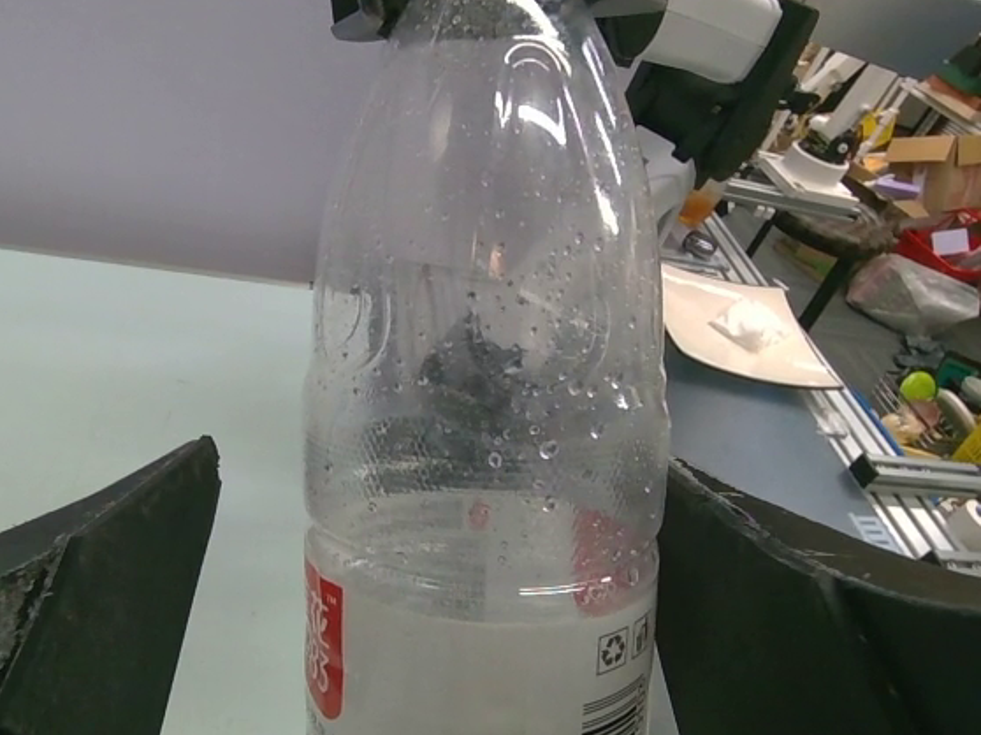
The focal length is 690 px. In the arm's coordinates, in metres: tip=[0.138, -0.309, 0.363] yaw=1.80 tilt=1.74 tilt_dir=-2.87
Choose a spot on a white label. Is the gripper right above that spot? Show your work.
White label: pixel (428, 704)
Spot straight below the gripper: (416, 457)
Gap right in the image ≈ -0.003 m
Gap up in the image ≈ -0.064 m
Image right, in the arm's axes = (cos(yaw), sin(yaw)) = (cos(1.80), sin(1.80)) = (-0.227, 0.974)
Image up, in the arm's axes = (-sin(yaw), cos(yaw)) = (-0.974, -0.227)
Move = gap right × image right + gap up × image up = -0.003 × (-0.227, 0.974) + (-0.064) × (-0.974, -0.227) = (0.063, 0.012) m
New position = tip + move = (0.138, -0.309) + (0.063, 0.012) = (0.201, -0.297) m
Distance to move = √(0.063² + 0.012²) = 0.064 m
Lined up (within 0.02 m)? 0.064 ≥ 0.02, so no
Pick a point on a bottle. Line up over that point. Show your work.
Bottle: pixel (486, 419)
Spot straight below the gripper: (416, 457)
Gap right in the image ≈ 0.000 m
Gap up in the image ≈ -0.039 m (measured parallel to the ground, though from here the point appears above the landing spot)
Image right, in the arm's axes = (cos(yaw), sin(yaw)) = (cos(1.80), sin(1.80)) = (-0.227, 0.974)
Image up, in the arm's axes = (-sin(yaw), cos(yaw)) = (-0.974, -0.227)
Move = gap right × image right + gap up × image up = 0.000 × (-0.227, 0.974) + (-0.039) × (-0.974, -0.227) = (0.038, 0.009) m
New position = tip + move = (0.138, -0.309) + (0.038, 0.009) = (0.176, -0.300) m
Distance to move = √(0.038² + 0.009²) = 0.039 m
Already lined up (within 0.02 m)? 0.039 ≥ 0.02, so no
